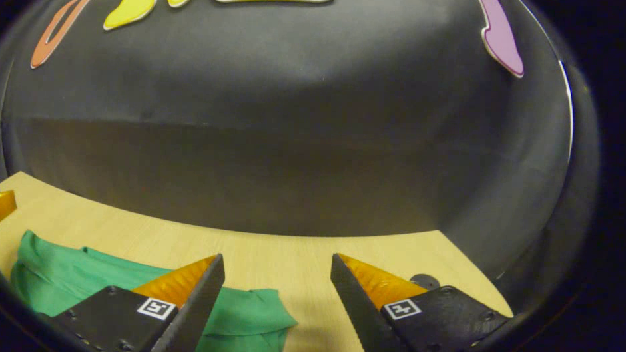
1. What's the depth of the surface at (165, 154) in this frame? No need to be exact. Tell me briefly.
Roughly 20 cm from the viewpoint.
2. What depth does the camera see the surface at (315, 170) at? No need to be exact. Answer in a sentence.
It's roughly 24 cm from the lens.
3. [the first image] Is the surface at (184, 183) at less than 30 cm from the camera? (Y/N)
Y.
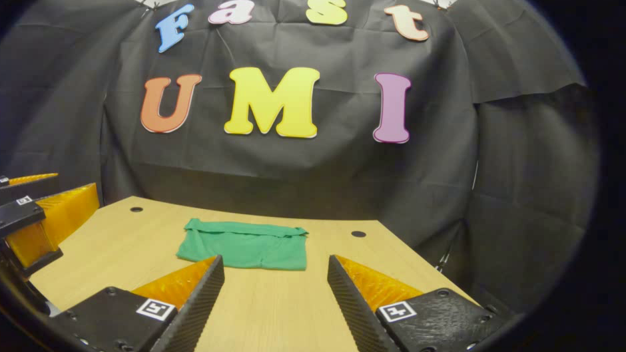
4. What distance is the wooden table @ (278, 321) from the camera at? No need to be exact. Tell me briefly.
30 cm, roughly.
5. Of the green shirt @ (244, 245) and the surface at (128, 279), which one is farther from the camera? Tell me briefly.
the green shirt @ (244, 245)
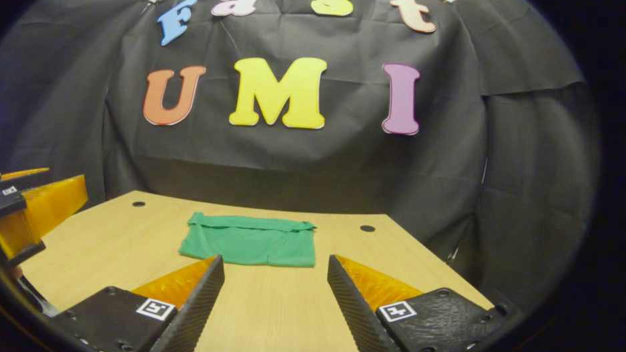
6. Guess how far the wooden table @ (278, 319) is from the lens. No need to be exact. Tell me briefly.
About 29 cm from the camera.
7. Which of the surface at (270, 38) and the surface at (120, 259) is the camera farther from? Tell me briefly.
Looks like the surface at (270, 38).
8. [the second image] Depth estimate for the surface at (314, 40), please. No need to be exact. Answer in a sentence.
It's roughly 73 cm from the lens.
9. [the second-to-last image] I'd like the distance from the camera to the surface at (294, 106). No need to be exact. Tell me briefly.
Somewhere near 74 cm.
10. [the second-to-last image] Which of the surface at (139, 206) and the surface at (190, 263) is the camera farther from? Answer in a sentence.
That would be the surface at (139, 206).
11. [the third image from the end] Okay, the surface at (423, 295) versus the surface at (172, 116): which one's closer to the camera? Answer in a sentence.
The nearer one is the surface at (423, 295).
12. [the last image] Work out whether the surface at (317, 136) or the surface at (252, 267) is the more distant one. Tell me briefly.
the surface at (317, 136)
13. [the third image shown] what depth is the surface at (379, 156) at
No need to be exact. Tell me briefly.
75 cm or so.
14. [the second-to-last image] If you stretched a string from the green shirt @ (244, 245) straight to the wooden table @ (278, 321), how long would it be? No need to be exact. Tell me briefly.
Close to 30 cm.
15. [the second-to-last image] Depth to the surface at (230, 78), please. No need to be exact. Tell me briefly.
About 72 cm from the camera.
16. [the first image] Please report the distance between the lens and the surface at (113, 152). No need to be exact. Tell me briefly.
Maybe 19 cm.
